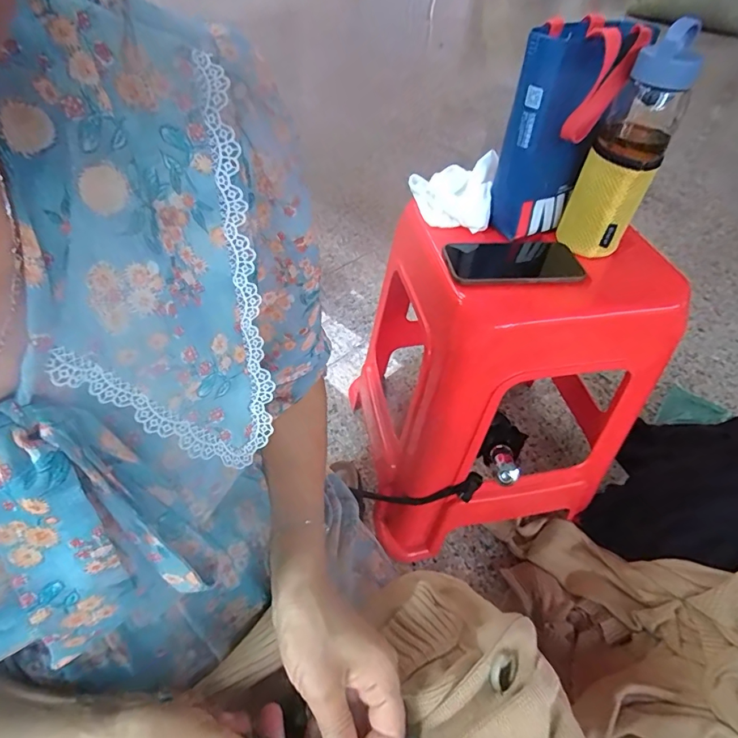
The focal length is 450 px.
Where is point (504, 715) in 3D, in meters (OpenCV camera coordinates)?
(0.093, 0.238, 0.311)

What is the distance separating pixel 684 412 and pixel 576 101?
0.83m

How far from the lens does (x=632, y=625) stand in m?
0.67

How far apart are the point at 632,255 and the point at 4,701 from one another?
0.71 metres

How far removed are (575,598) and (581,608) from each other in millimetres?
22

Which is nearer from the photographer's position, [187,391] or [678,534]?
[187,391]

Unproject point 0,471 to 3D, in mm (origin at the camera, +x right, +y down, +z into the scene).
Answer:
(-142, 39, 174)

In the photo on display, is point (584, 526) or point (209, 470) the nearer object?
point (209, 470)

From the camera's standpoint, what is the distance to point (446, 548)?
80.9cm

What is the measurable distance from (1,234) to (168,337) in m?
0.07

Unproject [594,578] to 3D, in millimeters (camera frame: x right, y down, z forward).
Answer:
(363, 336, 727)

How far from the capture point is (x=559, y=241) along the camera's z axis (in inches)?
23.21

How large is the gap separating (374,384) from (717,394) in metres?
0.83

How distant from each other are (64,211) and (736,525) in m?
0.90

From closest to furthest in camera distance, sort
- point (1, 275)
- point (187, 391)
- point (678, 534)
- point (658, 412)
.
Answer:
point (1, 275)
point (187, 391)
point (678, 534)
point (658, 412)

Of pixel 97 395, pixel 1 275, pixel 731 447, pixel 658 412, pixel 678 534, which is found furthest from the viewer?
pixel 658 412

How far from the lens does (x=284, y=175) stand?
24.3cm

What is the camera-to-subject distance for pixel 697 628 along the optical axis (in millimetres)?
631

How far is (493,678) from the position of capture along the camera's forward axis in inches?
12.76

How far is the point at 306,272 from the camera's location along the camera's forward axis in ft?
0.97

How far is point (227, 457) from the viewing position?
0.849 ft

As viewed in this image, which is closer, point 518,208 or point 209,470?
point 209,470

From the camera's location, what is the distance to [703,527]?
0.71 m
